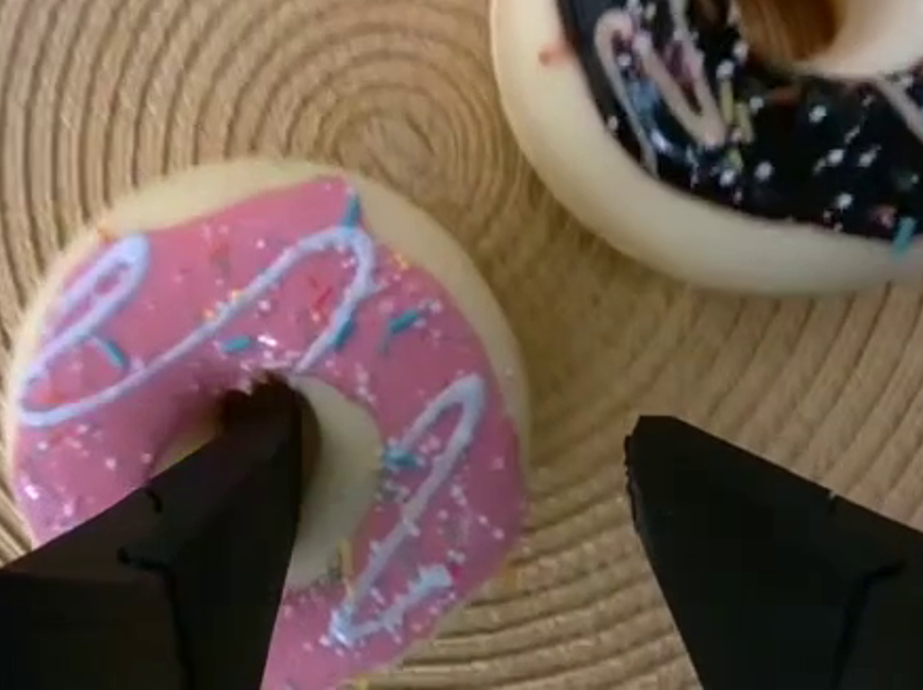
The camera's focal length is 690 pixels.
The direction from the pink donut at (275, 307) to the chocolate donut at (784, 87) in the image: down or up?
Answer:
Up.
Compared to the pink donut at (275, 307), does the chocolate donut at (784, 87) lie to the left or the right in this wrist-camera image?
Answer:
Right.
